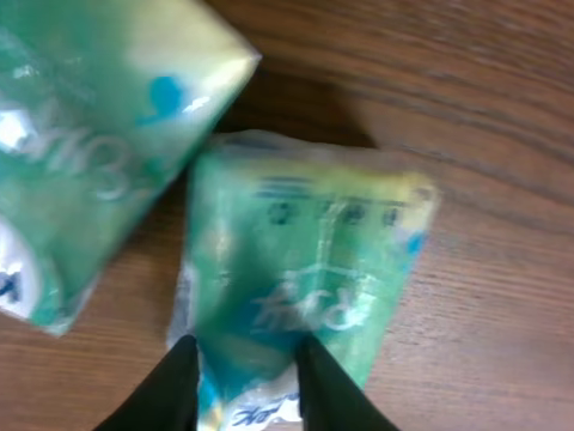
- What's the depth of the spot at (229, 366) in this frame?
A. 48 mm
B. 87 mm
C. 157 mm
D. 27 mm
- B
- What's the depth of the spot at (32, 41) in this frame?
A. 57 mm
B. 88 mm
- A
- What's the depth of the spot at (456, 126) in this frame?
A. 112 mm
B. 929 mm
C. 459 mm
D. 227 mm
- A
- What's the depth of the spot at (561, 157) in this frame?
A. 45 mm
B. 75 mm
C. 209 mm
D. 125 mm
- D
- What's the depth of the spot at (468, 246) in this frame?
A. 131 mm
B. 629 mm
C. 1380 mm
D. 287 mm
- A
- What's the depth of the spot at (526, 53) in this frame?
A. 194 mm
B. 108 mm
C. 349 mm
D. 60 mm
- B
